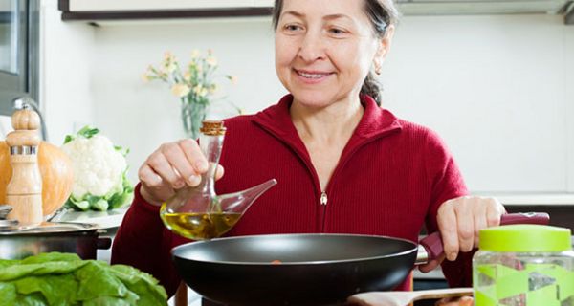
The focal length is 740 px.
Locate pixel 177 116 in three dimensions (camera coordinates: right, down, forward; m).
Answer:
(-0.46, -0.15, 3.07)

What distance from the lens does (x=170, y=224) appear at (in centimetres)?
90

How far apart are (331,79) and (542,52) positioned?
5.87 feet

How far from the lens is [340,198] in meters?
1.39

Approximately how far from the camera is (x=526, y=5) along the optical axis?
8.88 feet

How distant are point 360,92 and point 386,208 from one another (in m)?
0.32

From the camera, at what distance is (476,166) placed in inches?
115

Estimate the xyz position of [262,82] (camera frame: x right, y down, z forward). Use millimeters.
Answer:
(-100, -288, 3027)

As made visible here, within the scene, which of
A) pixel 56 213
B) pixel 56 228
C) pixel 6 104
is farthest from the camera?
pixel 6 104

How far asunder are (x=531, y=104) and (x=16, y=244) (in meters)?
2.45

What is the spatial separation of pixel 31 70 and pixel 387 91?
1.37 meters

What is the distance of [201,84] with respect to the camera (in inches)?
117

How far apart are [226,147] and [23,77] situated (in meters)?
1.49

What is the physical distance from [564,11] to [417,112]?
670mm

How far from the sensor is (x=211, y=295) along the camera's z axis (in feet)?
2.35

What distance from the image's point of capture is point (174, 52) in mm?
3062

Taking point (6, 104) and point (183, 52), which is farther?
point (183, 52)

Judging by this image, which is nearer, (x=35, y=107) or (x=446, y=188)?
(x=446, y=188)

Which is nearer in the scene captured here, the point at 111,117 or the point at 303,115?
the point at 303,115

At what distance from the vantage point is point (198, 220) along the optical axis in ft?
2.97

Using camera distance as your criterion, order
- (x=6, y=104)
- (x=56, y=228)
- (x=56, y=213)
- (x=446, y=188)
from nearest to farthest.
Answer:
(x=56, y=228), (x=446, y=188), (x=56, y=213), (x=6, y=104)

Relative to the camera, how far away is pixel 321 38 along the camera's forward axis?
133 centimetres

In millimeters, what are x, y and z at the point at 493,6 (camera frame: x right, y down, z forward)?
(762, -543, 2729)
